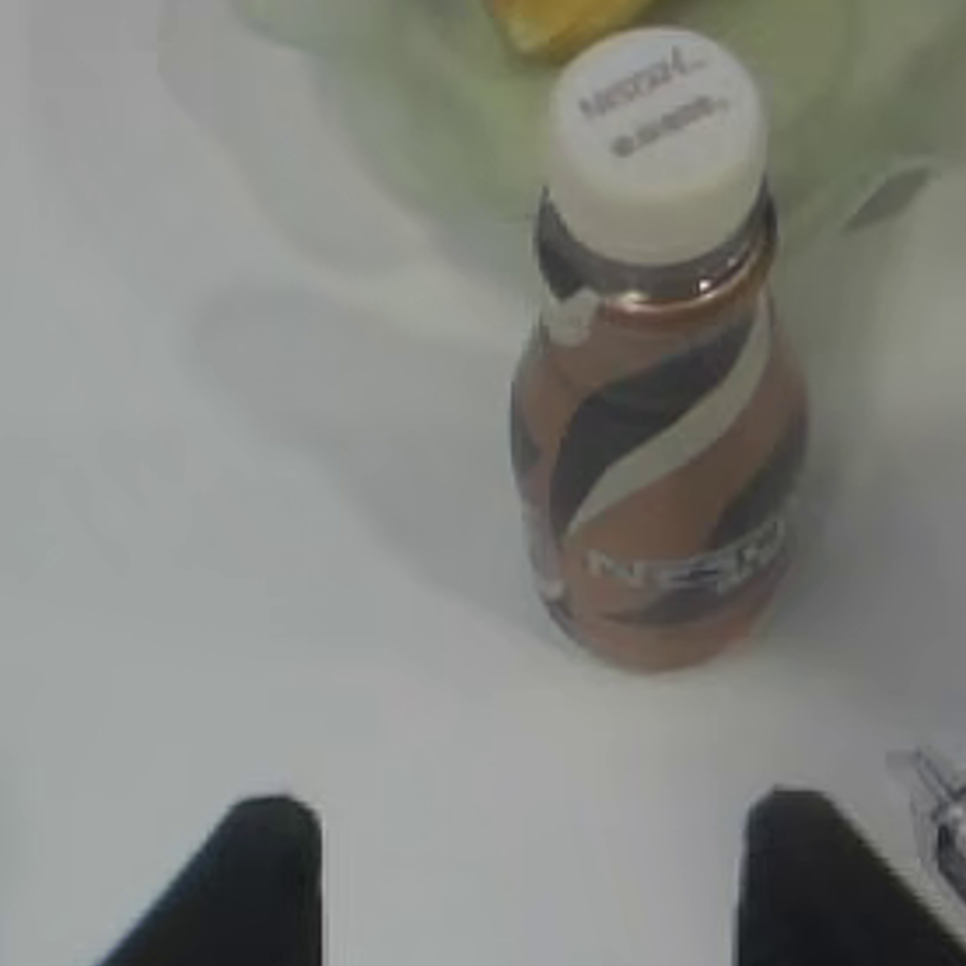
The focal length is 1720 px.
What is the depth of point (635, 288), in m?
0.259
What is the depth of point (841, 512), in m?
0.392
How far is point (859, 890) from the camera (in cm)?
10.2
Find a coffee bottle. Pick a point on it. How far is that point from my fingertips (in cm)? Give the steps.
Where the fingertips would meet: pixel (529, 918), depth ≈ 12.0 cm
Coffee bottle: pixel (659, 390), depth ≈ 28.0 cm
Ahead = object depth − fingertip depth = 28.0 − 12.0 = 16.0 cm
Right of the fingertips ≈ 2.4 cm
Down from the fingertips ≈ -4.4 cm
Distance = √(ahead² + right² + down²) = √(16.0² + 2.4² + (-4.4)²) = 16.8 cm
